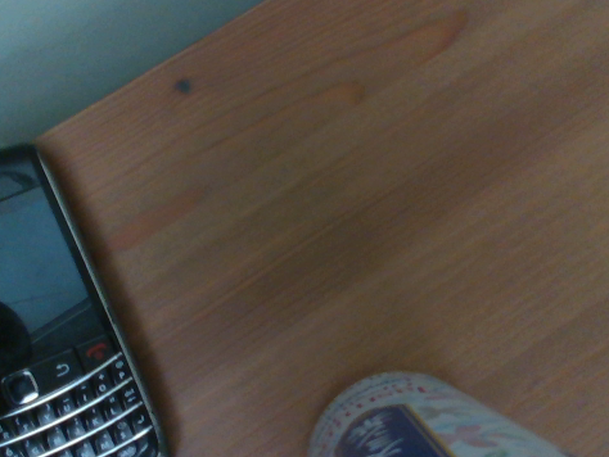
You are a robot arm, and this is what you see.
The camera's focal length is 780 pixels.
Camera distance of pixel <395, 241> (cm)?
The depth is 28.2 centimetres.

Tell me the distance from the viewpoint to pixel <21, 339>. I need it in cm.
Around 25.9 centimetres.

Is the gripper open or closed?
Can't tell; no gripper is visible.

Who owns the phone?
I can't tell from the photo who owns the phone.

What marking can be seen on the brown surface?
It has a wood grain pattern with a small dark knot or spot.

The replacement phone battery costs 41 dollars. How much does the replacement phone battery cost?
The replacement phone battery costs 41 dollars.

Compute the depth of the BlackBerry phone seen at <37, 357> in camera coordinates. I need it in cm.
25.9 centimetres from the camera.

